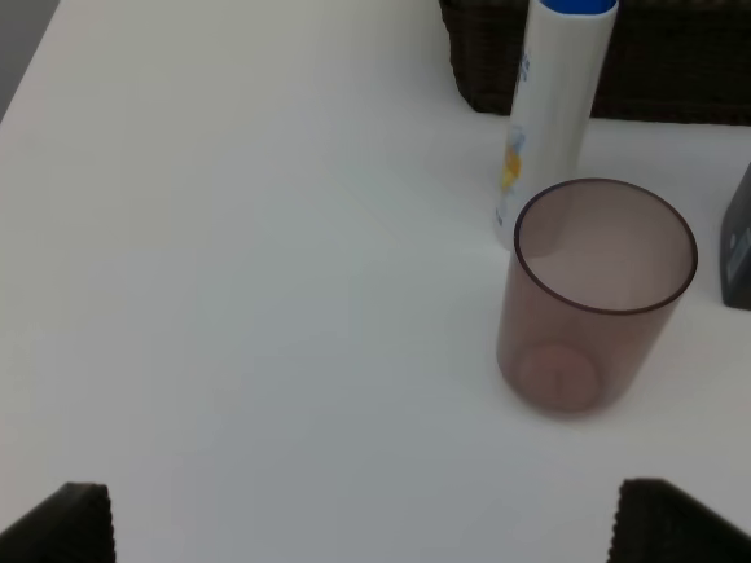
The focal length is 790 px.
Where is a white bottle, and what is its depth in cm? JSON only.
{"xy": [550, 115], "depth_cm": 38.4}
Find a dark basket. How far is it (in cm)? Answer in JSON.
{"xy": [686, 64], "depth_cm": 45.7}
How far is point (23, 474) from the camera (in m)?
0.378
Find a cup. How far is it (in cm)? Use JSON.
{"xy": [596, 297], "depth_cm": 37.7}
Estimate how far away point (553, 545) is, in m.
0.343
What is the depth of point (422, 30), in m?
0.565
